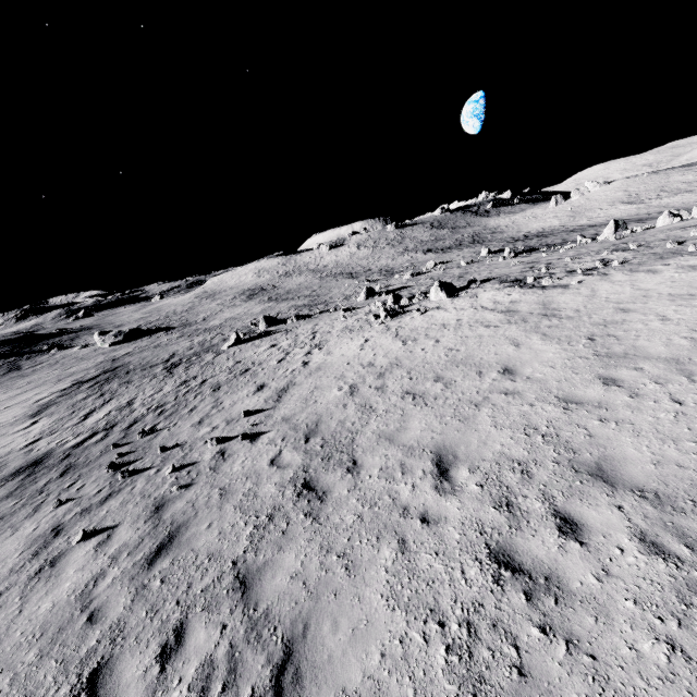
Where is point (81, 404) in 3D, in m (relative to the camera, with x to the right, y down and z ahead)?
(-17.79, 3.73, 23.19)

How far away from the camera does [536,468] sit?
19.6ft

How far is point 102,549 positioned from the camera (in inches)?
297

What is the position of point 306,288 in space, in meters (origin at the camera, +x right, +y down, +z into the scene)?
(-7.59, -10.94, 63.06)

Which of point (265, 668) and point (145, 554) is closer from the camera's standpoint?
point (265, 668)

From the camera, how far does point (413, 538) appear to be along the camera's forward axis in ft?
18.0

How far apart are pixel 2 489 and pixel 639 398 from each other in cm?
1978

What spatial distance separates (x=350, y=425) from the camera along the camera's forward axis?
9555 millimetres

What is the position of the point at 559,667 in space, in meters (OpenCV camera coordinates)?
(2.12, 3.21, 3.51)

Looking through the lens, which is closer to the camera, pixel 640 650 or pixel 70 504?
pixel 640 650

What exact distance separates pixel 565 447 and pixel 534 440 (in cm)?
54

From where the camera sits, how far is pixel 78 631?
567 centimetres

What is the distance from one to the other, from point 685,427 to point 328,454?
6.76 m

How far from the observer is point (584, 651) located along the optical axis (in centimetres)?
356

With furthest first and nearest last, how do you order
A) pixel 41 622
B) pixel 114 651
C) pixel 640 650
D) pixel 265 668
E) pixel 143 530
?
pixel 143 530, pixel 41 622, pixel 114 651, pixel 265 668, pixel 640 650

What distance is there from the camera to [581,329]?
33.5 ft

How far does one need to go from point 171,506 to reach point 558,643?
800cm

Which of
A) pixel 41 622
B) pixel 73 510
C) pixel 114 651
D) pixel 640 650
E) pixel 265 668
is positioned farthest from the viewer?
pixel 73 510

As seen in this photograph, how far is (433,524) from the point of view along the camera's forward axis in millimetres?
5605

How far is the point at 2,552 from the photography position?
28.3 ft

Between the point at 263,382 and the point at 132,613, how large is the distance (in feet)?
35.7

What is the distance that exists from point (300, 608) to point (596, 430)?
581cm

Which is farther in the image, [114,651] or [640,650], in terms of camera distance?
[114,651]
